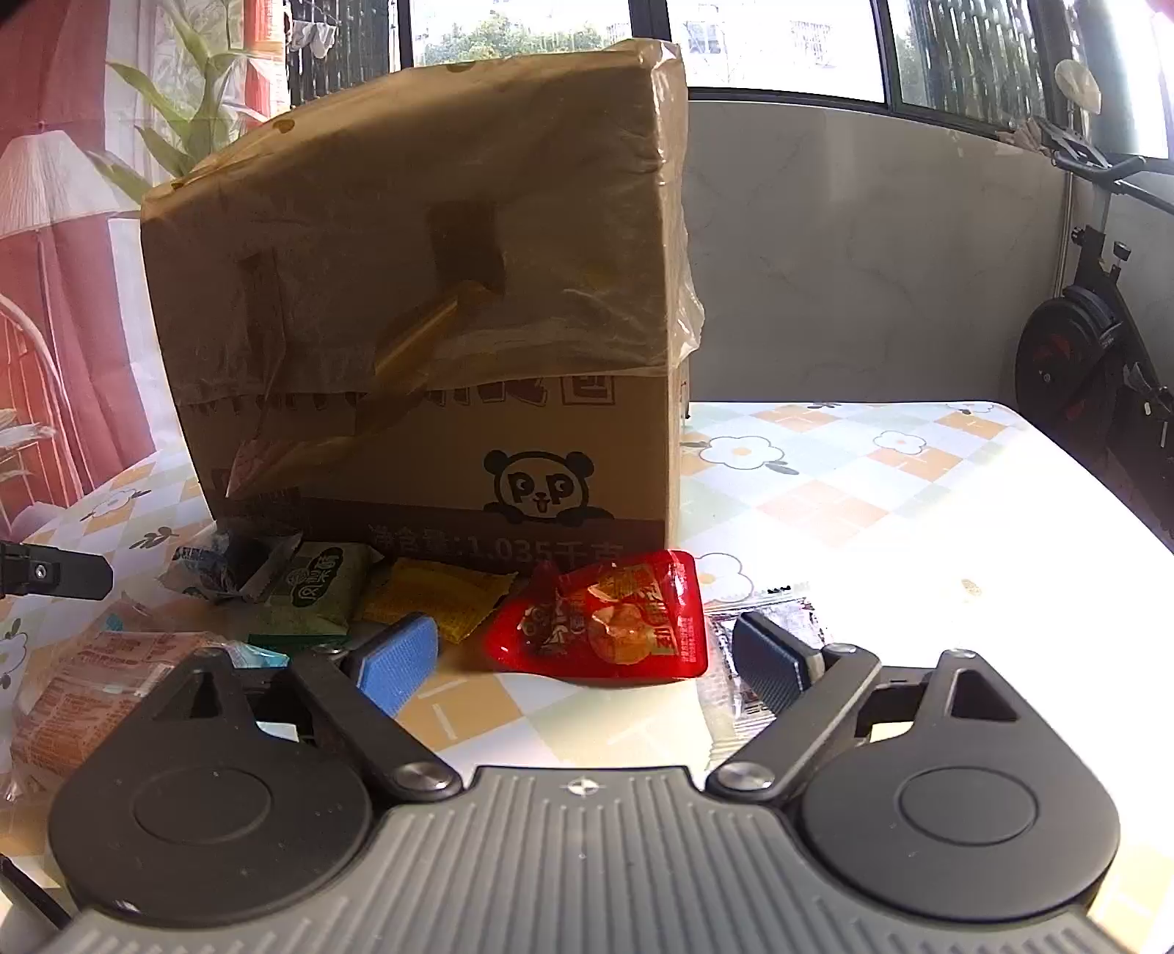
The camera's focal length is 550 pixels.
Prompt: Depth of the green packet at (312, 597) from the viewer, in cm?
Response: The camera is 22.6cm from the green packet at (312, 597).

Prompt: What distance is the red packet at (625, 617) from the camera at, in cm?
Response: The red packet at (625, 617) sits about 20.5cm away.

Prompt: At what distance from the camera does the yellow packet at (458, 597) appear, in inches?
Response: Looks like 9.1in.

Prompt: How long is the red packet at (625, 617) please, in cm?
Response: 8.5cm, roughly.

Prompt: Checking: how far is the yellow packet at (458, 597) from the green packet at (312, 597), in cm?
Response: I get 7.0cm.

